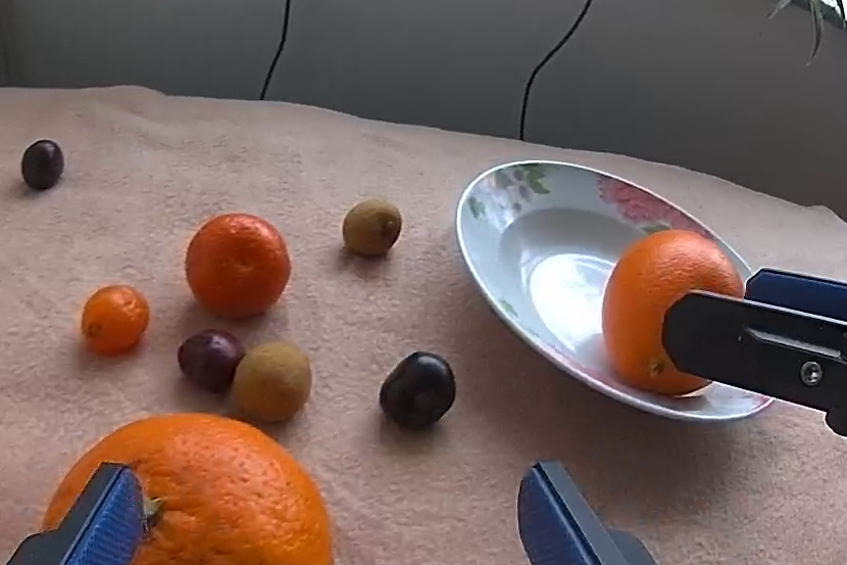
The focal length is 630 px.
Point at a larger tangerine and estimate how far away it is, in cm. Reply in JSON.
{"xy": [239, 264], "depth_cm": 23.4}
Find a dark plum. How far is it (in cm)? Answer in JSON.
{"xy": [417, 388], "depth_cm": 21.1}
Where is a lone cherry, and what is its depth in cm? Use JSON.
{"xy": [43, 163], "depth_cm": 28.6}
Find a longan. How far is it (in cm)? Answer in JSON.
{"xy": [272, 381], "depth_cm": 20.5}
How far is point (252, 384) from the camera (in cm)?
20.5
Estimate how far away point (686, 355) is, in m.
0.13
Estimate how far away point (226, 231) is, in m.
0.23
